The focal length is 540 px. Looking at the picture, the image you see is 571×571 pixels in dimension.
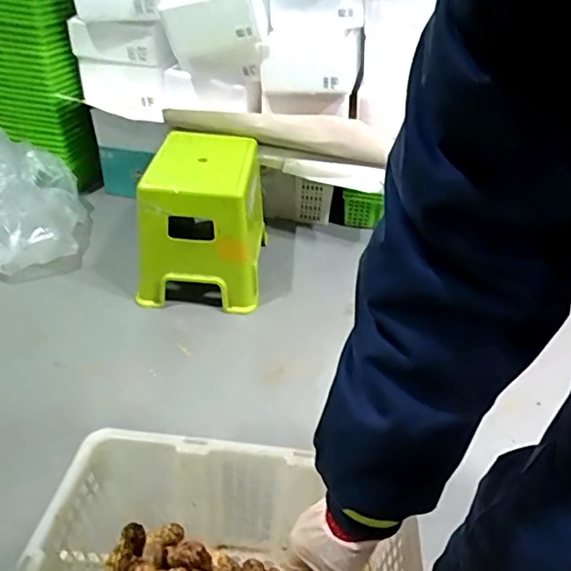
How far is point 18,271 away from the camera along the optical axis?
1237 mm

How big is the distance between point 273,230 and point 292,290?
0.828 feet

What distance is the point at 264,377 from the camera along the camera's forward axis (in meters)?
1.102

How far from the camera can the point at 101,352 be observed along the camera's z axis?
1.124 m

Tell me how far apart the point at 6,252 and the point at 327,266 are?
752 millimetres

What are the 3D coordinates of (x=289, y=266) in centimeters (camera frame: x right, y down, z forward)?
(1.0, -4.8, 139.8)

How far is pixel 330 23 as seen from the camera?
126.0 centimetres

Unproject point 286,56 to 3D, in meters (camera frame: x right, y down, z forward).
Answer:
(0.004, -0.520, 1.262)

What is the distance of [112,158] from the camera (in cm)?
149.8

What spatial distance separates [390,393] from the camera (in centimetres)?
35.7

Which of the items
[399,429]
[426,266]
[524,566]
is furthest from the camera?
[524,566]

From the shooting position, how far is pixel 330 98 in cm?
133.3

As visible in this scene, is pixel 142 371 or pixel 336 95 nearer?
pixel 142 371

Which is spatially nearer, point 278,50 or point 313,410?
point 313,410

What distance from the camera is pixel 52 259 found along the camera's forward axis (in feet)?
4.308

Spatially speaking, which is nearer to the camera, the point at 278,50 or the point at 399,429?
the point at 399,429

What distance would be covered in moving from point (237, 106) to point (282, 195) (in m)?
0.293

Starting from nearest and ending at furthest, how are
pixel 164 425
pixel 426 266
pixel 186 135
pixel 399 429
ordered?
pixel 426 266 < pixel 399 429 < pixel 164 425 < pixel 186 135

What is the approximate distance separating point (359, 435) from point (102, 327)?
921 millimetres

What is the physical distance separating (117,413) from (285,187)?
0.840 metres

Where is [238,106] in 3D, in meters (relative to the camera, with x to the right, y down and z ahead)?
(-0.118, -0.455, 1.413)

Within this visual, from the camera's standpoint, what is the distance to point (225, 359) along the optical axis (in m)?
1.141

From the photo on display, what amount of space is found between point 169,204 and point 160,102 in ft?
1.440
